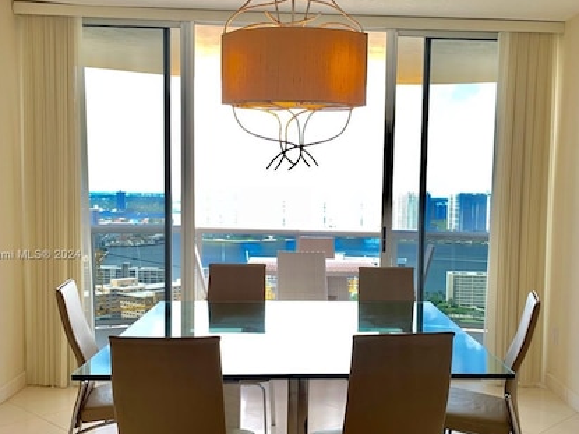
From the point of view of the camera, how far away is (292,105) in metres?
2.82

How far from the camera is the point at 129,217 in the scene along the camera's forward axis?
5032 millimetres

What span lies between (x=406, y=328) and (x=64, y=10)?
3.04 m

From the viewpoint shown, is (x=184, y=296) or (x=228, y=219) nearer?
(x=184, y=296)

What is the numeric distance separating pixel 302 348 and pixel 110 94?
2866mm

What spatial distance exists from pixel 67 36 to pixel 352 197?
7.80 ft

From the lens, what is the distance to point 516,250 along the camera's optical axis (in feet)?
15.8

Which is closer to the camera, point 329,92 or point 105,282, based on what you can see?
point 329,92

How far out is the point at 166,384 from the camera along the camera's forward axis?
208cm

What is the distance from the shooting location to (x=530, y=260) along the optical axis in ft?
15.8

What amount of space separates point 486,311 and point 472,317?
188mm

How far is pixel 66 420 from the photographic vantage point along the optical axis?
4154mm

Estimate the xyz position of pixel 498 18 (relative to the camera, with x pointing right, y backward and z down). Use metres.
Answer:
(1.35, -4.72, -1.28)

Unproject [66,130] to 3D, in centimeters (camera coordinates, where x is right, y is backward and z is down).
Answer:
(-141, -482, -54)

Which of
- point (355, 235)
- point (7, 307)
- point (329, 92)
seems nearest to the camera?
point (329, 92)

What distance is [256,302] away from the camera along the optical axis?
3.84 meters

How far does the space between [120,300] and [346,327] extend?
8.00 feet

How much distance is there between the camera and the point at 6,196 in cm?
460

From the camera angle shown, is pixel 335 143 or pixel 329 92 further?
pixel 335 143

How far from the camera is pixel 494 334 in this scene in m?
4.84

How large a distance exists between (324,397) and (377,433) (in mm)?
2528

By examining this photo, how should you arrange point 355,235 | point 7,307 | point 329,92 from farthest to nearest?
1. point 355,235
2. point 7,307
3. point 329,92

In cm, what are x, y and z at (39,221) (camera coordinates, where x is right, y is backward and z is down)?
(-160, -485, 3)
